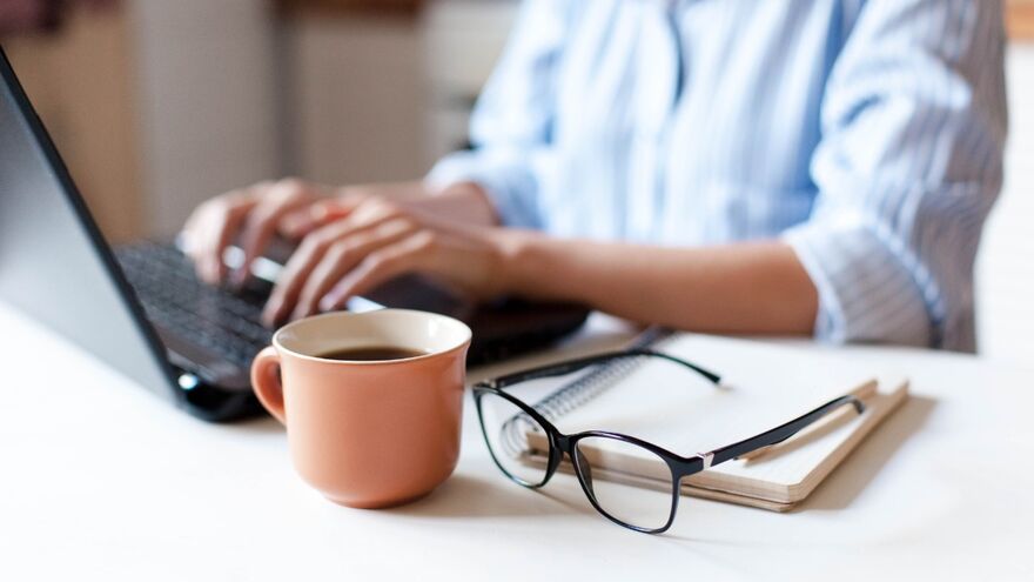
the spiral binding wire at (575, 394)/the shirt cuff at (860, 285) farther from lens: The shirt cuff.
the spiral binding wire at (575, 394)_width: 1.3 centimetres.
the eyeglasses at (601, 448) distance from viewpoint: 80.0 centimetres.
